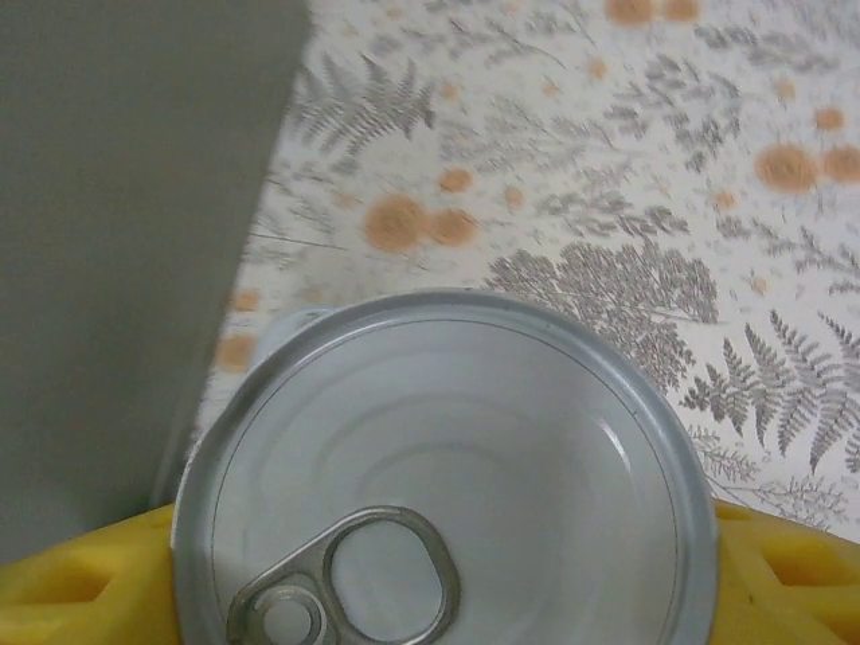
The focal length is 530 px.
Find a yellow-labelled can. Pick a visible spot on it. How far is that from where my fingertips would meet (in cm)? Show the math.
Where the fingertips would meet: at (440, 521), depth ≈ 9.3 cm
Yellow-labelled can: at (444, 464), depth ≈ 7.4 cm
Ahead = object depth - fingertip depth = 7.4 - 9.3 = -1.9 cm
Right of the fingertips ≈ 0.0 cm
Down from the fingertips ≈ -1.6 cm
Straight-line distance = √(ahead² + right² + down²) = √((-1.9)² + 0.0² + (-1.6)²) = 2.5 cm
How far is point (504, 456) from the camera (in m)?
0.074
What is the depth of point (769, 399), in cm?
32.5
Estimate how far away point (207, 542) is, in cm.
7.2
